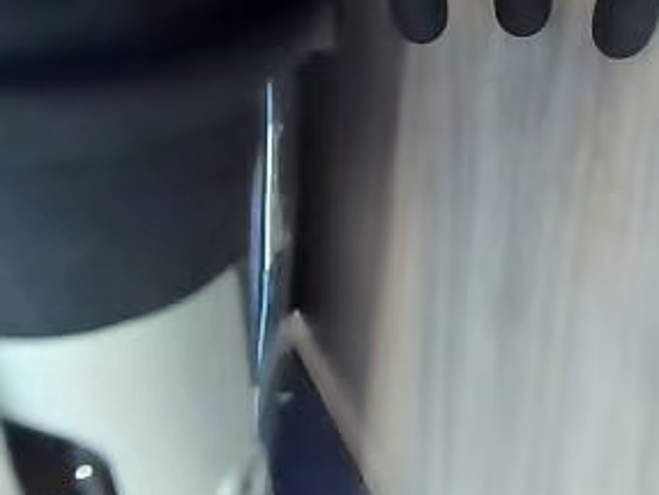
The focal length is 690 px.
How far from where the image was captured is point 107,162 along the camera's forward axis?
45mm

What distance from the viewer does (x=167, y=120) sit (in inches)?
1.73

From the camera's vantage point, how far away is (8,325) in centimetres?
5.4

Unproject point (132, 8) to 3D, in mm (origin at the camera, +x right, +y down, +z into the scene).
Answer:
(-11, -13, 40)

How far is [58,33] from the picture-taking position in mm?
40

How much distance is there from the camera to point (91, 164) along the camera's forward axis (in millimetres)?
45

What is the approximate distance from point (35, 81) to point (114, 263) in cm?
1.5

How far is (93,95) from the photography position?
0.041 m

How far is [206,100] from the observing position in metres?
0.044

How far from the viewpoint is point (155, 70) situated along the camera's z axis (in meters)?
0.042

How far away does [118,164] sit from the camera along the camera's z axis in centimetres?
4.6

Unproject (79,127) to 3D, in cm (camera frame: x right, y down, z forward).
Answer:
(-1.4, -0.7, 4.2)

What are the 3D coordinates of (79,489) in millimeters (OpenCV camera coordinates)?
(-20, 20, 64)
